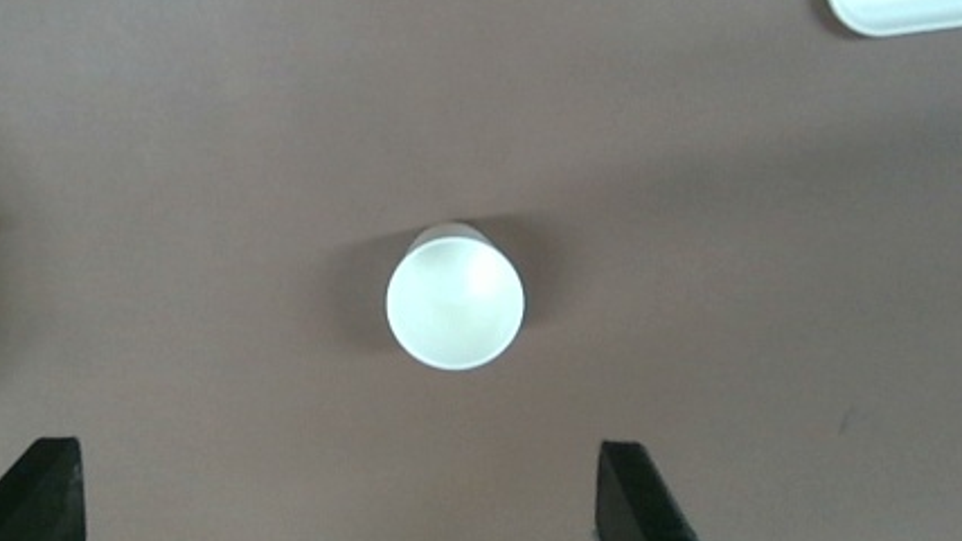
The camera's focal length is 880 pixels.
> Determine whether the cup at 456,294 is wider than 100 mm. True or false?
False.
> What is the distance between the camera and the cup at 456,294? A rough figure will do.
0.49 m.
